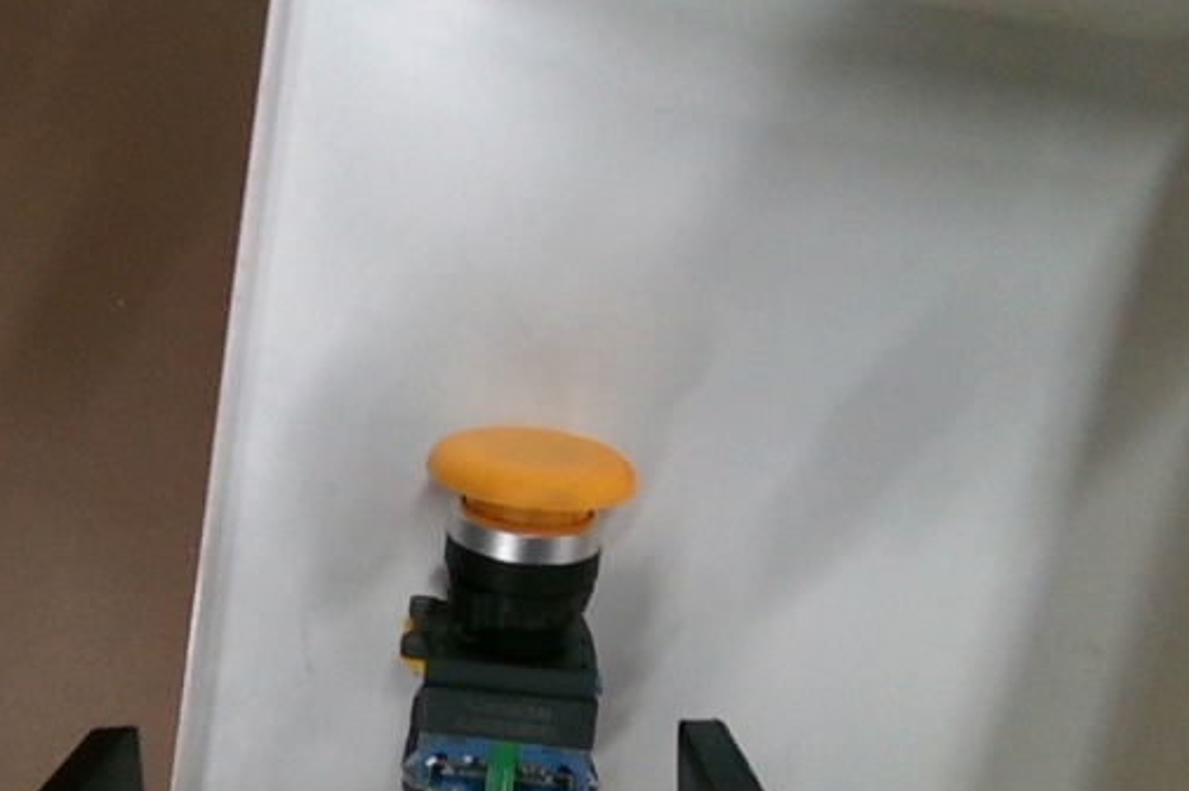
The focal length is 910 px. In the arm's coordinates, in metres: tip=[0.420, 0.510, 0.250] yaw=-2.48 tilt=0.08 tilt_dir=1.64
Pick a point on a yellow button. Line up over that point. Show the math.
Yellow button: at (526, 547)
Where the gripper would land: (413, 726)
Error right in the image ≈ 0.021 m
Error up in the image ≈ 0.034 m
Image right, in the arm's axes = (cos(yaw), sin(yaw)) = (cos(-2.48), sin(-2.48)) = (-0.789, -0.614)
Image up, in the arm's axes = (-sin(yaw), cos(yaw)) = (0.614, -0.789)
Move = error right · image right + error up · image up = 0.021 · (-0.789, -0.614) + 0.034 · (0.614, -0.789) = (0.004, -0.040) m
Goal = tip + move = (0.420, 0.510) + (0.004, -0.040) = (0.424, 0.470) m
Length of the move = √(0.004² + (-0.040)²) = 0.040 m
Lined up before the move (within 0.02 m)? 0.040 ≥ 0.02, so no
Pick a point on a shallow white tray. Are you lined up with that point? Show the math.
Shallow white tray: at (846, 380)
Where the gripper would land: (413, 726)
Error right in the image ≈ 0.087 m
Error up in the image ≈ 0.059 m
Image right, in the arm's axes = (cos(yaw), sin(yaw)) = (cos(-2.48), sin(-2.48)) = (-0.789, -0.614)
Image up, in the arm's axes = (-sin(yaw), cos(yaw)) = (0.614, -0.789)
Move = error right · image right + error up · image up = 0.087 · (-0.789, -0.614) + 0.059 · (0.614, -0.789) = (-0.032, -0.100) m
Goal = tip + move = (0.420, 0.510) + (-0.032, -0.100) = (0.388, 0.410) m
Length of the move = √((-0.032)² + (-0.100)²) = 0.105 m
Lined up (within 0.02 m)? 0.105 ≥ 0.02, so no
